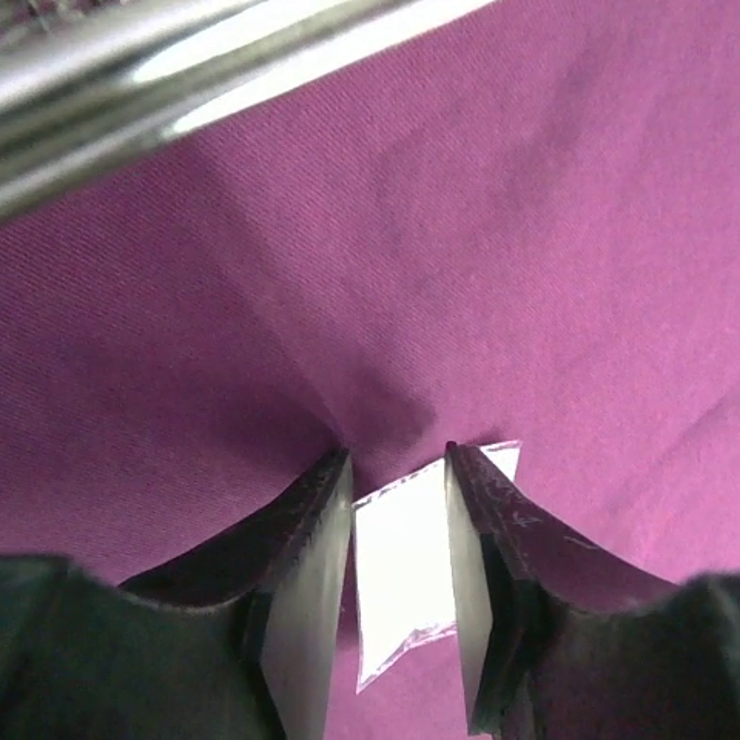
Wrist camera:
What's the z-distance of the cloth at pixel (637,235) from the camera?
Options: 2 inches | 1 inch | 6 inches | 3 inches
Answer: 6 inches
Which way is the cloth from the fingertips, left or right, and how far?
Options: left by 2 inches | right by 2 inches
Answer: right by 2 inches
